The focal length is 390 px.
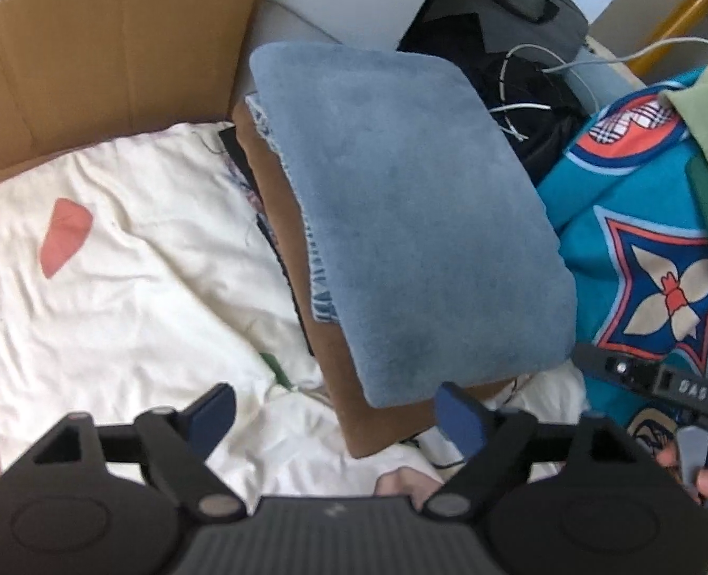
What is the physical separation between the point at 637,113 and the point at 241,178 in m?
0.39

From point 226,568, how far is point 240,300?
0.933 feet

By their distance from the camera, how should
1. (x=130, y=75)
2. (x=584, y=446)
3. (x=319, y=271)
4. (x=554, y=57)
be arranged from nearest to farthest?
(x=584, y=446) → (x=319, y=271) → (x=130, y=75) → (x=554, y=57)

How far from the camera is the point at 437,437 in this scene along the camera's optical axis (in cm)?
31.5

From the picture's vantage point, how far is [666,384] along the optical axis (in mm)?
167

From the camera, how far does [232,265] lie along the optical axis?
0.32 m

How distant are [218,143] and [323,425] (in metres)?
0.28

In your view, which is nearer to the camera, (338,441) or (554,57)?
(338,441)

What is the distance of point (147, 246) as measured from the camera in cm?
29.9

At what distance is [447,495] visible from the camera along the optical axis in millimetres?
61

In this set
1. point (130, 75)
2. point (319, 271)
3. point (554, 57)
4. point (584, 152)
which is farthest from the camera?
point (554, 57)

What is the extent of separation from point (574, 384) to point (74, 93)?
634mm

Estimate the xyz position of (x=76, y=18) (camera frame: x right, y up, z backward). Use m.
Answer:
(-0.220, 0.219, -0.192)

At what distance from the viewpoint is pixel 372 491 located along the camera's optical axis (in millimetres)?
289

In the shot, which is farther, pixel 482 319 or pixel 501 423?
pixel 482 319

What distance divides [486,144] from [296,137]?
19.8cm

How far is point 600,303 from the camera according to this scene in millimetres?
371

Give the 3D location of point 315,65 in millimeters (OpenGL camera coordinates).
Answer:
(-29, 175, -268)

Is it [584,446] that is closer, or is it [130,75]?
[584,446]

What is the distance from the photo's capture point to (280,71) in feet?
0.83

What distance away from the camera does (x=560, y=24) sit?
536mm

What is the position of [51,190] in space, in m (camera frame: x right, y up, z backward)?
(-0.294, 0.097, -0.285)

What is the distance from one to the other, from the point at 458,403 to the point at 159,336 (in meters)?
0.25
